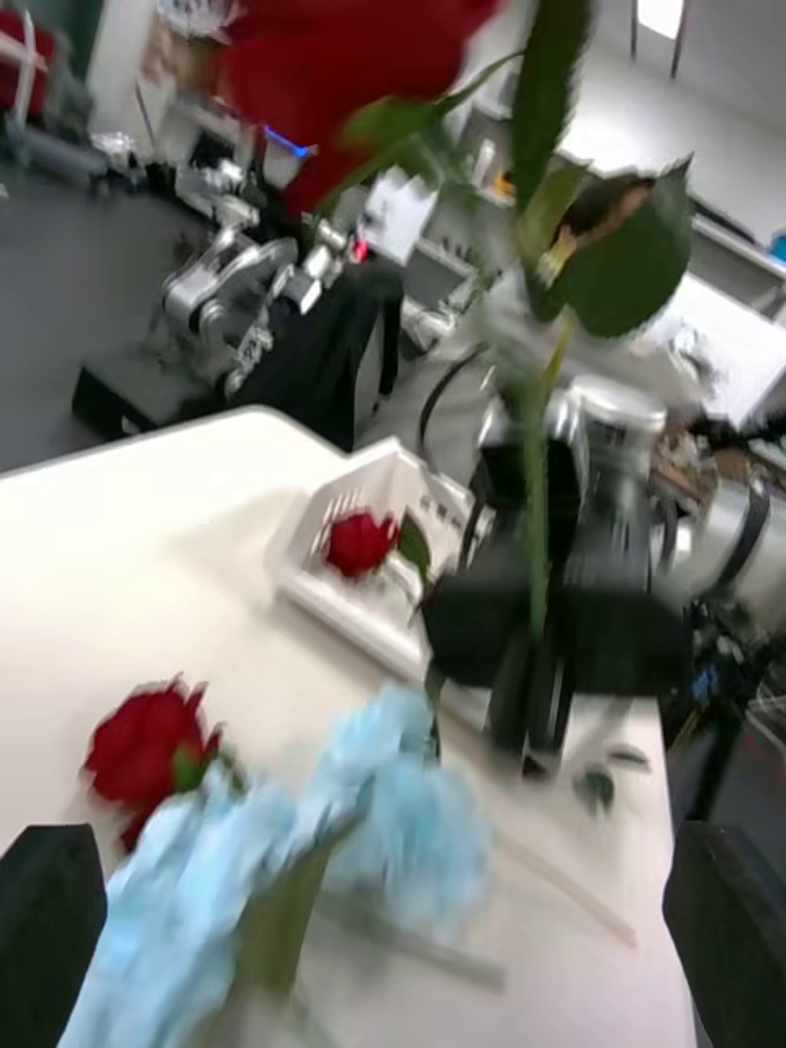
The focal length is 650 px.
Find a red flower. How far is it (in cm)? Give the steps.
Location: (359, 544)
Edge pixels: (357, 577), (367, 510)
Size in the image = sqrt((367 - 357)**2 + (577 - 510)**2) = 68 px
Real size ~ 7.4 cm
Depth = focal length * real size / size in the image = 650 * 7.4 / 68 = 70.7 cm
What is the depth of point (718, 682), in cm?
106.4
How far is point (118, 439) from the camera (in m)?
2.166
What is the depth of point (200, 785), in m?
0.370
